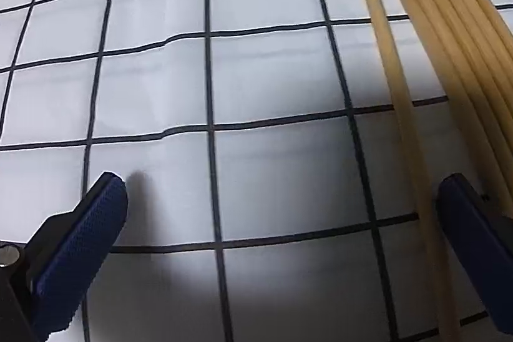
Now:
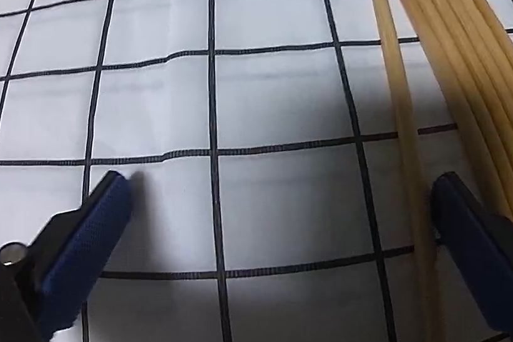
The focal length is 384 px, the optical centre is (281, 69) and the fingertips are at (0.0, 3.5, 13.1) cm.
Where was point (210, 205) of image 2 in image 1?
[207, 180]
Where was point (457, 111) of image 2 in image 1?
[449, 86]
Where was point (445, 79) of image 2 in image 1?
[437, 55]
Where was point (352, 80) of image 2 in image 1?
[344, 57]
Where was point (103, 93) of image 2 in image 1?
[104, 77]
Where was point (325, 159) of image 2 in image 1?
[320, 130]
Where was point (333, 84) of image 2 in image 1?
[325, 61]
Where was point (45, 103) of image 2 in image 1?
[48, 89]
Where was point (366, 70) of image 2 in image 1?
[357, 48]
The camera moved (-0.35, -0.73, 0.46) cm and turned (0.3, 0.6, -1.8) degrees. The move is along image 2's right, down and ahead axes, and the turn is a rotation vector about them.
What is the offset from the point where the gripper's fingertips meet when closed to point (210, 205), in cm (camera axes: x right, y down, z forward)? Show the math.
In image 1: (207, 180)
Lens distortion: too large to triangulate
Depth ≈ 11.1 cm
Right of the camera ≈ -2.2 cm
Down from the camera ≈ 4.2 cm
From the fingertips = (right, down, depth) − fingertips = (-2.2, 4.2, 11.1) − (0.0, 3.5, 13.1) = (-2.2, 0.7, -2.0) cm
Between the fingers? maybe
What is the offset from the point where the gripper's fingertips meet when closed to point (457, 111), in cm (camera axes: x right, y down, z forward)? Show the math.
In image 1: (449, 86)
Lens distortion: too large to triangulate
Depth ≈ 12.8 cm
Right of the camera ≈ 6.4 cm
Down from the camera ≈ 1.5 cm
From the fingertips = (right, down, depth) − fingertips = (6.4, 1.5, 12.8) − (0.0, 3.5, 13.1) = (6.4, -2.0, -0.3) cm
Between the fingers? no
